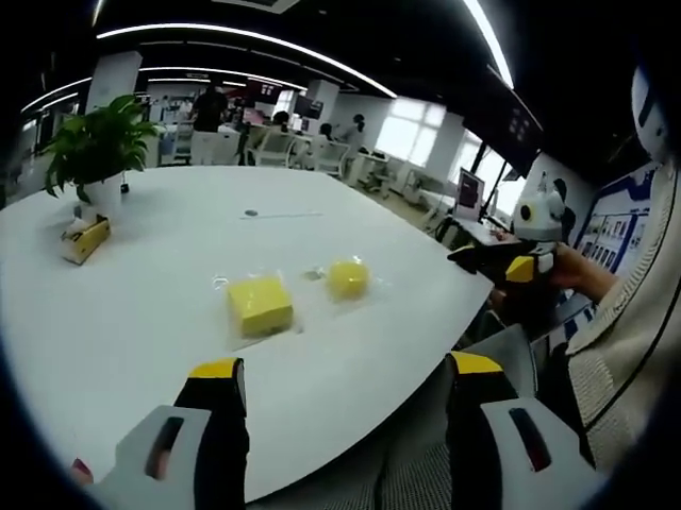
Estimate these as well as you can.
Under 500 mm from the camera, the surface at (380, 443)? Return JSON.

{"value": true}

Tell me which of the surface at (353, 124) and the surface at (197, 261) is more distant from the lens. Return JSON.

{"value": "surface at (353, 124)"}

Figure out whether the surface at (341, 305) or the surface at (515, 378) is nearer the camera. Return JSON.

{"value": "surface at (515, 378)"}

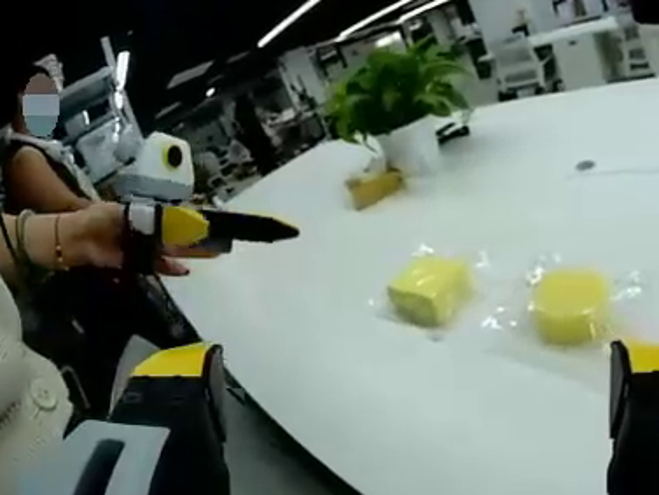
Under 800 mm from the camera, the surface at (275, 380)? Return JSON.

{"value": true}

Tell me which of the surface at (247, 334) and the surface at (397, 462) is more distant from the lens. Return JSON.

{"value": "surface at (247, 334)"}

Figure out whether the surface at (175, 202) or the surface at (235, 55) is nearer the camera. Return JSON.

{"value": "surface at (175, 202)"}

